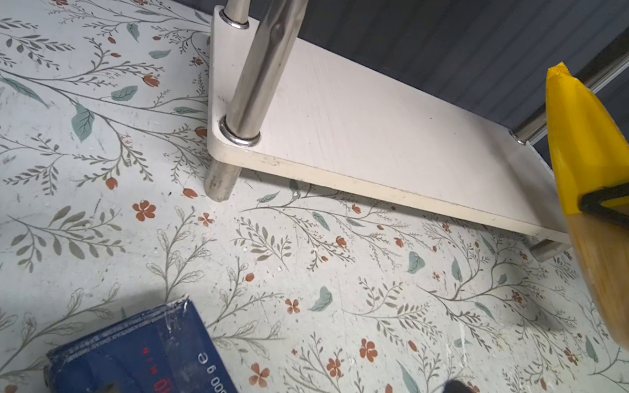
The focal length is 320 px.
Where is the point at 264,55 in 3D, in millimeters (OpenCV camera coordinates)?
(-30, -75, 187)

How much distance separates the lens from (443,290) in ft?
1.116

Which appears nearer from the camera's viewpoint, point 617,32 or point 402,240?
point 402,240

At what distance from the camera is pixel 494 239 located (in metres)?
0.454

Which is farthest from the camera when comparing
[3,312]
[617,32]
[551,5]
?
[617,32]

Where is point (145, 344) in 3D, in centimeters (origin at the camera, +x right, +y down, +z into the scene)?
(-8.2, 6.8, 14.5)

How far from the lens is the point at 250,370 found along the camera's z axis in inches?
7.74

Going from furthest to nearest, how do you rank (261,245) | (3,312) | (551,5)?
(551,5)
(261,245)
(3,312)

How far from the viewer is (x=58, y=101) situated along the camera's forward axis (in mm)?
244

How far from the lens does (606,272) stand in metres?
0.314

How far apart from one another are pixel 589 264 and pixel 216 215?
1.129 ft

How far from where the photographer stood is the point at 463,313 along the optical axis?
13.10 inches

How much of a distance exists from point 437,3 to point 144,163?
547 mm

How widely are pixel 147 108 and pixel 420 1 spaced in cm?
48.6

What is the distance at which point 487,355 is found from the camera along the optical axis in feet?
1.028

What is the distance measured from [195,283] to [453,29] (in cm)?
62.4

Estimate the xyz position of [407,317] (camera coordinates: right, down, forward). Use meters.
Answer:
(0.081, 0.102, 0.292)

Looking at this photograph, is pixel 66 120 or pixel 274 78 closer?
pixel 274 78

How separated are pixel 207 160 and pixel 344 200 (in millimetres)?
147

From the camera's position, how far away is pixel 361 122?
326 millimetres

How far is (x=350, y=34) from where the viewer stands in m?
0.582

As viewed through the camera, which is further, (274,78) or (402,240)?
(402,240)

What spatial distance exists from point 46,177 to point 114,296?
0.095m
